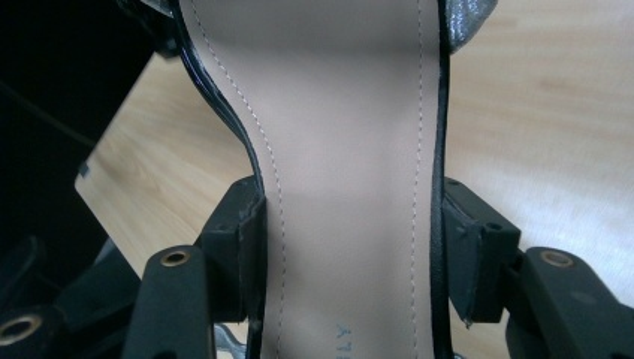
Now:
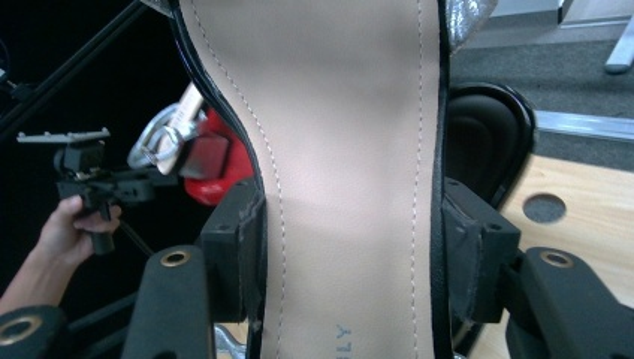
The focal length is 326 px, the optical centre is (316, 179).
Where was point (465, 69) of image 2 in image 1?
out of view
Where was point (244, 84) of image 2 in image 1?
moved
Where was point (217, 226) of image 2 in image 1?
on the gripper
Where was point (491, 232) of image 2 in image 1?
on the gripper
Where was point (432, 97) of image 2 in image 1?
moved
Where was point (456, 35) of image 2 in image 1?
moved
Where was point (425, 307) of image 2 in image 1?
moved
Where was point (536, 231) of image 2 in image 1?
out of view
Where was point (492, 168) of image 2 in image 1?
out of view
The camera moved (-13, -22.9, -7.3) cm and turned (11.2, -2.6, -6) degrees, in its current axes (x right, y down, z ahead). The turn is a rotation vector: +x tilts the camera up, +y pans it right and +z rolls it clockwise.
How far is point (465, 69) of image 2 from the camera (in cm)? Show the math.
In image 1: out of view, so can't triangulate
Depth ≈ 159.3 cm
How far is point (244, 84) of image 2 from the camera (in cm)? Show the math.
In image 1: it moved, so can't triangulate
Depth ≈ 9.2 cm
